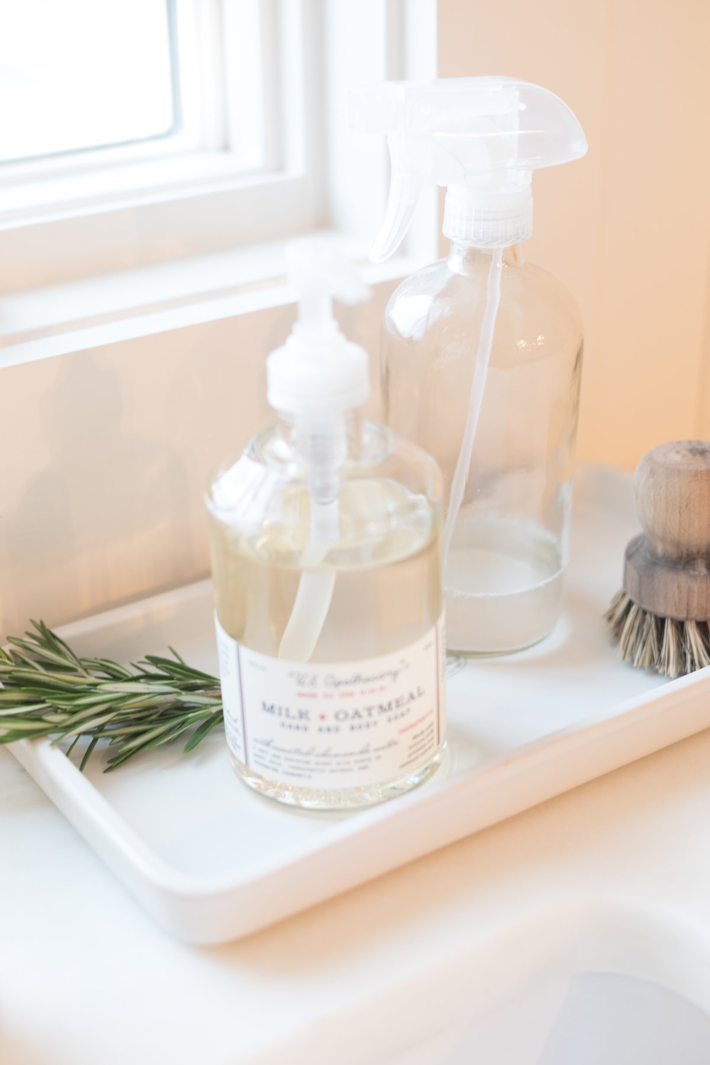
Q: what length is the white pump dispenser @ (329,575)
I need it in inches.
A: 7.5 in
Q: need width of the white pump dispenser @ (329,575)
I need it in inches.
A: 3.0 in
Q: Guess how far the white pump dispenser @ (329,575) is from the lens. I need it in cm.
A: 58.8 cm
